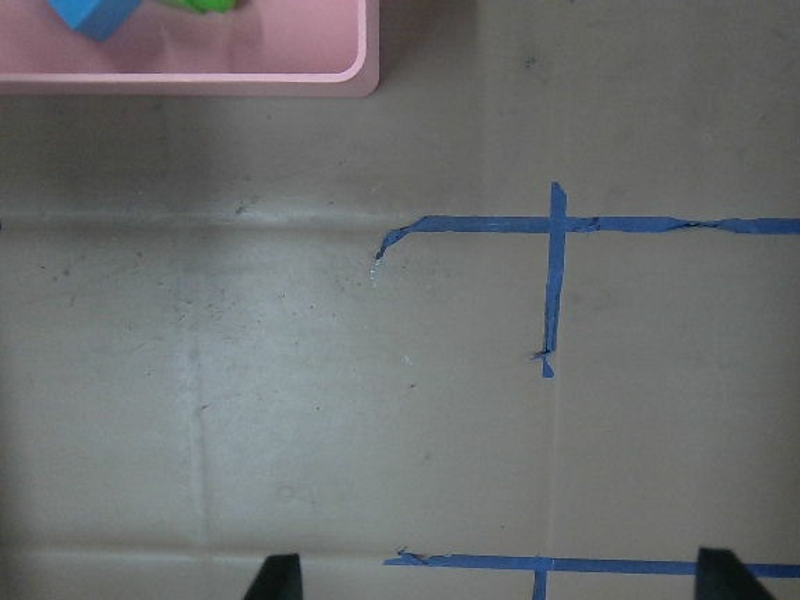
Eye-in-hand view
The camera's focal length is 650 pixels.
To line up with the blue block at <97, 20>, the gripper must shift left.
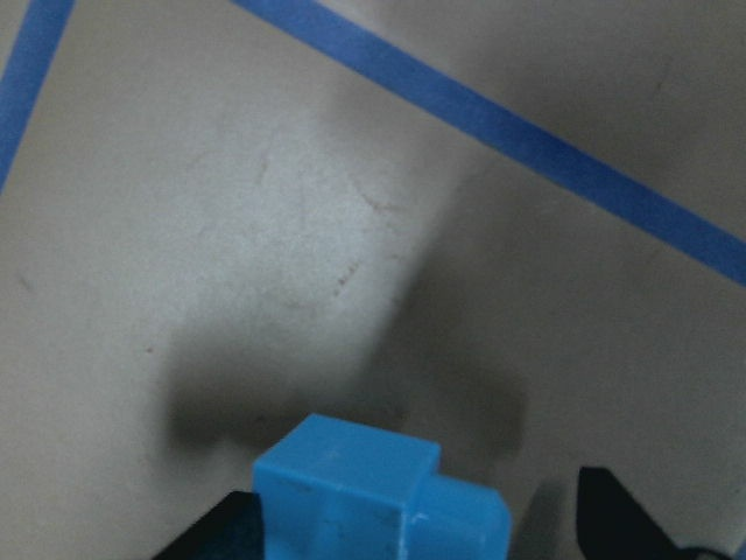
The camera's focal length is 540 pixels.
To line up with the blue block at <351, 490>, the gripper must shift left.
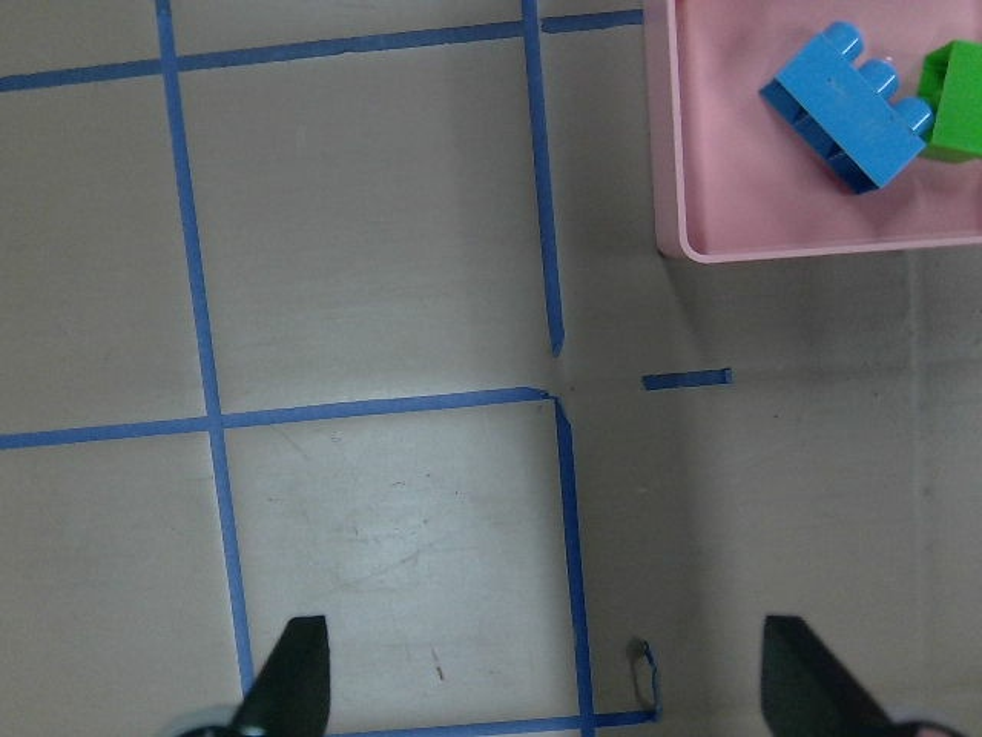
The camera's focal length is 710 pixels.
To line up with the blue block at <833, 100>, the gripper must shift right.
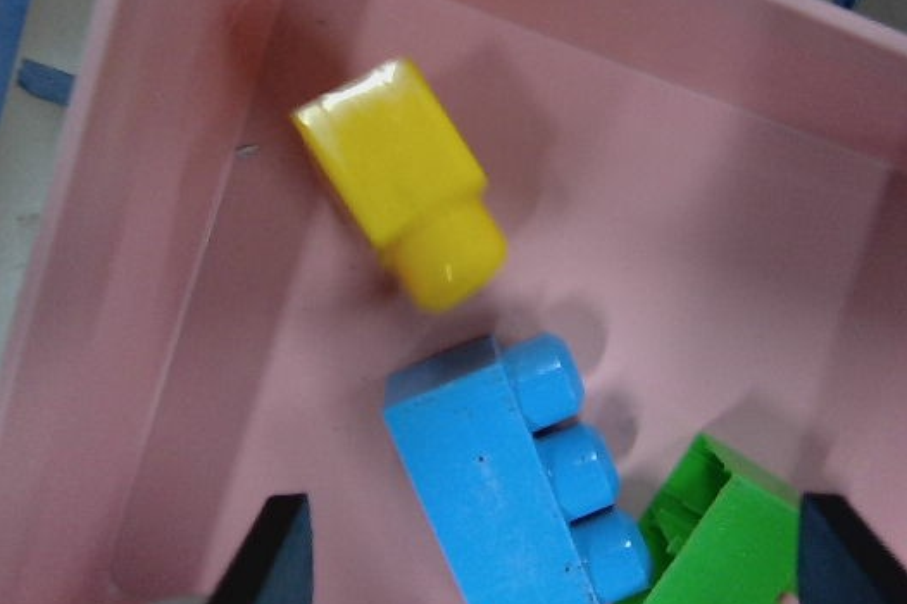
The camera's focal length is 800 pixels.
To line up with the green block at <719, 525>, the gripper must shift right.
